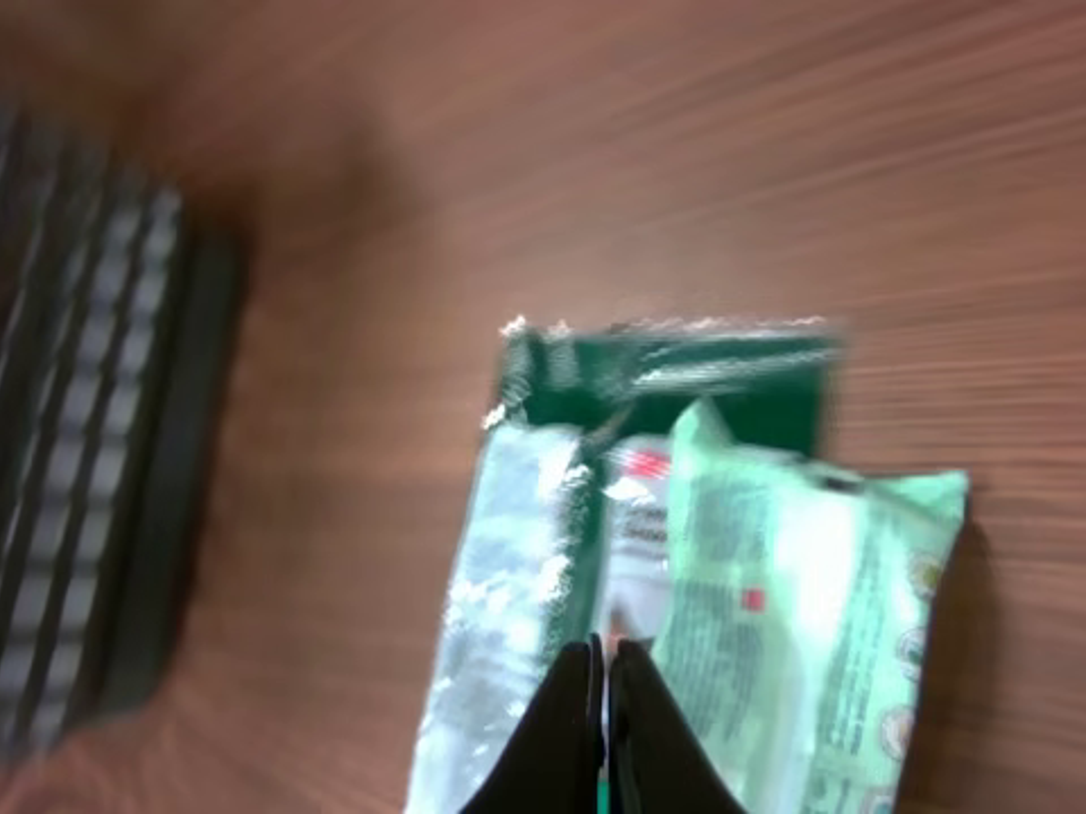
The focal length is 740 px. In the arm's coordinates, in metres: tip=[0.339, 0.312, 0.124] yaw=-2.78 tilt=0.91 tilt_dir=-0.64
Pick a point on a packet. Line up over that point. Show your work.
Packet: at (598, 387)
Going straight down, the gripper lands at: (847, 654)
Offset right in the image ≈ -0.093 m
Offset up in the image ≈ 0.092 m
Image right, in the arm's axes = (cos(yaw), sin(yaw)) = (cos(-2.78), sin(-2.78)) = (-0.935, -0.354)
Image up, in the arm's axes = (-sin(yaw), cos(yaw)) = (0.354, -0.935)
Move = offset right × image right + offset up × image up = -0.093 × (-0.935, -0.354) + 0.092 × (0.354, -0.935) = (0.120, -0.053) m
New position = tip + move = (0.339, 0.312) + (0.120, -0.053) = (0.459, 0.259) m
Distance to move = √(0.120² + (-0.053)²) = 0.131 m
Lined up already (within 0.02 m)? 0.131 ≥ 0.02, so no
